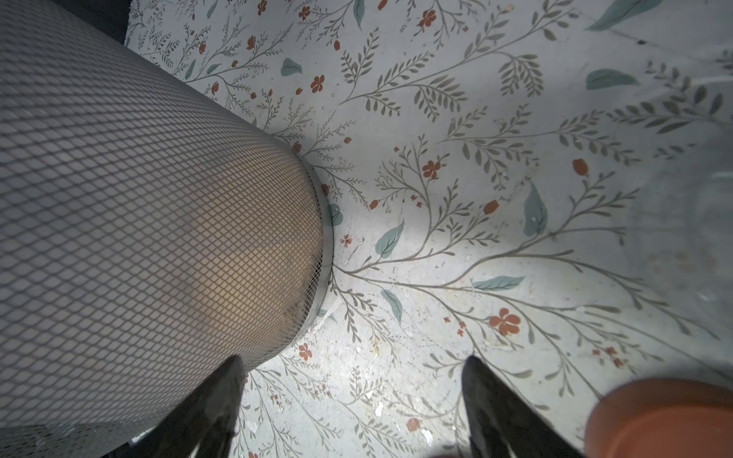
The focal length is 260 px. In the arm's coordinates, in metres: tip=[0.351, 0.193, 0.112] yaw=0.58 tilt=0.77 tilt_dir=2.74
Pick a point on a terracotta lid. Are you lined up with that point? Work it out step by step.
Terracotta lid: pixel (660, 417)
Spot straight below the gripper: (423, 322)
Error right in the image ≈ 0.108 m
Error up in the image ≈ -0.023 m
Image right, in the arm's axes = (cos(yaw), sin(yaw)) = (cos(0.58), sin(0.58)) = (0.836, 0.548)
Image up, in the arm's axes = (-sin(yaw), cos(yaw)) = (-0.548, 0.836)
Move = error right * image right + error up * image up = 0.108 * (0.836, 0.548) + (-0.023) * (-0.548, 0.836) = (0.103, 0.040) m
Target = tip + move = (0.351, 0.193) + (0.103, 0.040) = (0.454, 0.233) m
Length of the move = sqrt(0.103^2 + 0.040^2) = 0.110 m
Lined up (within 0.02 m)? 0.110 >= 0.02, so no
